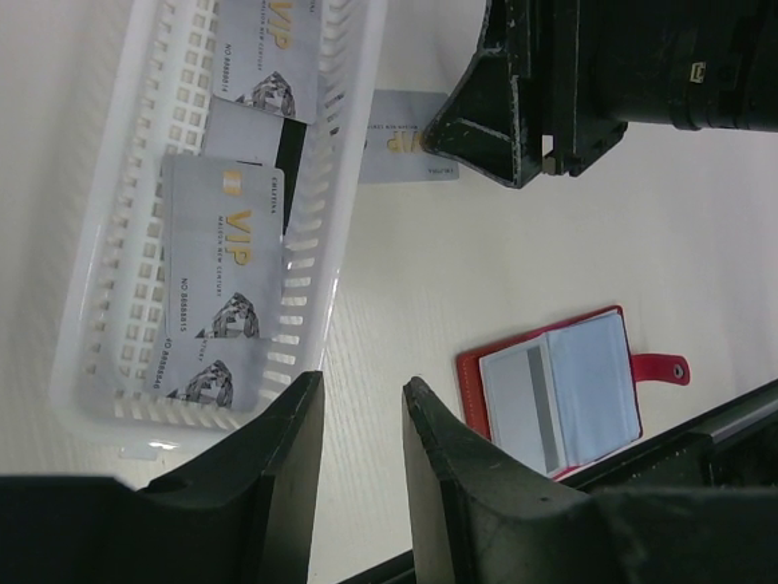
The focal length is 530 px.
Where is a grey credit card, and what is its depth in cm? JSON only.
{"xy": [225, 214], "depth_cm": 25.1}
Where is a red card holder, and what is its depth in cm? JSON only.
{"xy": [651, 367], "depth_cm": 39.2}
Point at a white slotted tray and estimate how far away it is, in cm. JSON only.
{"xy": [160, 99], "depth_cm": 24.3}
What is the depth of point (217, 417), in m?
0.247
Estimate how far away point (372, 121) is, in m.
0.298
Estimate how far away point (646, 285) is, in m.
0.408
